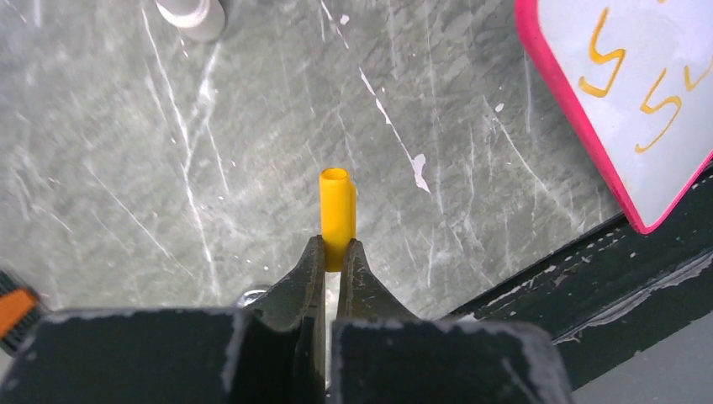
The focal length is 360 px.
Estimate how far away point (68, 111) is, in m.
0.28
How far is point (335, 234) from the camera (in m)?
0.14
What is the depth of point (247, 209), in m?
0.30
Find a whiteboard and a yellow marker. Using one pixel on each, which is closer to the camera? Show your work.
Whiteboard: at (620, 52), depth ≈ 16.3 cm
Yellow marker: at (337, 191), depth ≈ 12.9 cm
Compare the depths: 12.9 < 16.3
Closer to the camera: yellow marker
